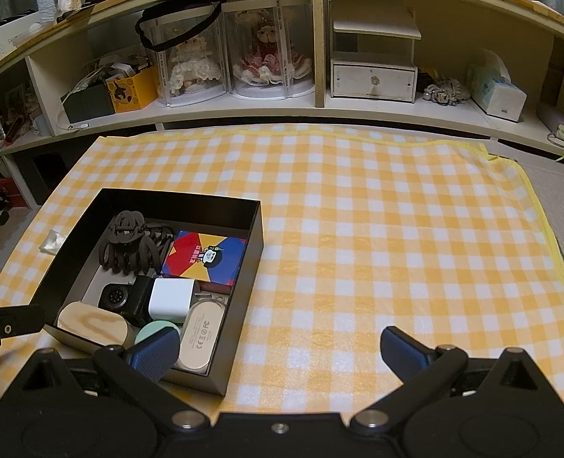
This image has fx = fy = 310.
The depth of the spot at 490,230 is 33 cm.
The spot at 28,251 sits 34 cm from the camera.
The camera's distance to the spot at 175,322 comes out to 27 cm.
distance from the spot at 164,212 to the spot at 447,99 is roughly 59 cm
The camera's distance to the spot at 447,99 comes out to 55 cm.
